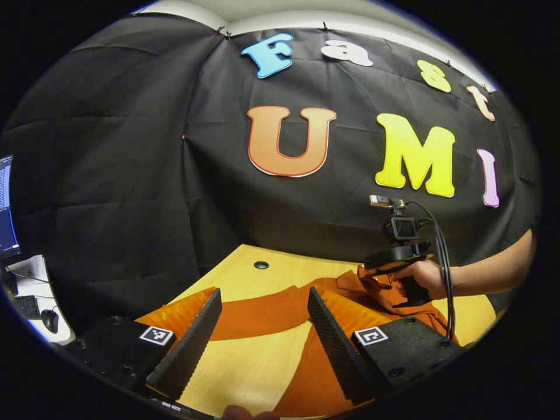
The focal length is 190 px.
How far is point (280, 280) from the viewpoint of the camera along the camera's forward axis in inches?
20.57

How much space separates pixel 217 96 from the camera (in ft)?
1.898

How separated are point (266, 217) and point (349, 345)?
2.057 ft

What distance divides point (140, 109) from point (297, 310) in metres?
0.908

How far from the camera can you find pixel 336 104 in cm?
53.6

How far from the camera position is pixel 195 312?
9.5 cm

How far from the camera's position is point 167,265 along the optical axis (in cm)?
63.7

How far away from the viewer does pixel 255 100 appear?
588 millimetres

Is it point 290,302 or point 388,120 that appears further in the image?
point 388,120

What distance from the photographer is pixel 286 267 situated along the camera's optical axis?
0.606 m

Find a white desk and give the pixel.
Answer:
(34, 291)

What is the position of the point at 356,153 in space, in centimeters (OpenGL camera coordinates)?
(24.9, 20.7, -54.7)

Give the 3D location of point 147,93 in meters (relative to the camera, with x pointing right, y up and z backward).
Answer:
(-0.508, 0.533, -0.445)

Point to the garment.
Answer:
(305, 379)

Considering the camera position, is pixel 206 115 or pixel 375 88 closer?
pixel 375 88

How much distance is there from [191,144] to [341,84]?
630 mm

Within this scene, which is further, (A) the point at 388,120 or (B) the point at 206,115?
(B) the point at 206,115

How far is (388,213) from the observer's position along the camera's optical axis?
0.554 m

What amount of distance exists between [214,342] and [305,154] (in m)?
0.627
